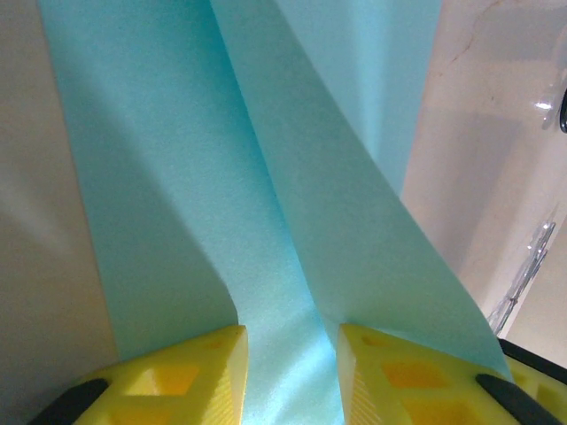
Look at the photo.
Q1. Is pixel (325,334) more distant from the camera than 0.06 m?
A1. yes

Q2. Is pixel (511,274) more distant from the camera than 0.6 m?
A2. no

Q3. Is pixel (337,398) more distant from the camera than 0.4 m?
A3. no

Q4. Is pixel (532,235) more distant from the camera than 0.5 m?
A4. no

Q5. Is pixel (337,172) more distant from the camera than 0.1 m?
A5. no

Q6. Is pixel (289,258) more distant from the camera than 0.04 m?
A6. yes

